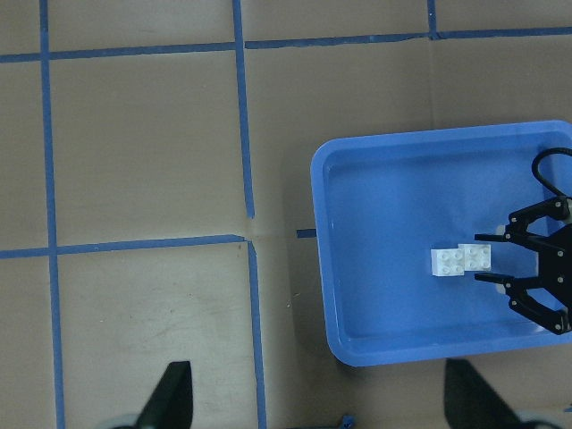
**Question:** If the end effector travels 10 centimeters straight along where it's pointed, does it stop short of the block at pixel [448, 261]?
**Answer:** yes

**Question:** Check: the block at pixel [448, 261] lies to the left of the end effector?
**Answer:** no

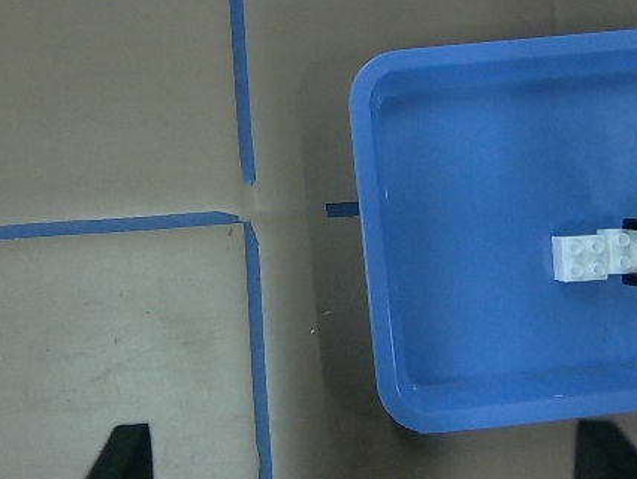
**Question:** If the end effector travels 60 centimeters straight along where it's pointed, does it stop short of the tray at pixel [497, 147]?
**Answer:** no

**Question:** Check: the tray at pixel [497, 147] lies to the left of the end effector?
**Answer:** no

